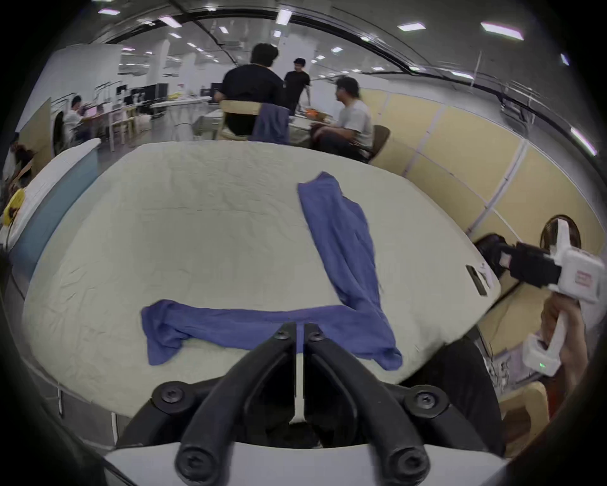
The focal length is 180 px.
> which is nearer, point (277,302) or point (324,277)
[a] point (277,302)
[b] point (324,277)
[a]
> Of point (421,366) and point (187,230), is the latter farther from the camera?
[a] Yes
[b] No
[a]
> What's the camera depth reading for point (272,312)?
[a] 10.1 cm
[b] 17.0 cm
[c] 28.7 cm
[c]
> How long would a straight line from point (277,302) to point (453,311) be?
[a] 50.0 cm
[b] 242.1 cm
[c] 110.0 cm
[a]
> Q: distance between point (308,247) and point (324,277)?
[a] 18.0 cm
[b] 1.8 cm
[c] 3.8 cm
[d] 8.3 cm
[d]
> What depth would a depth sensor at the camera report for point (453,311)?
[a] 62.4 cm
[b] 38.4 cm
[b]
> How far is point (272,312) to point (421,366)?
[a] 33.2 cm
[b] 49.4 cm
[a]
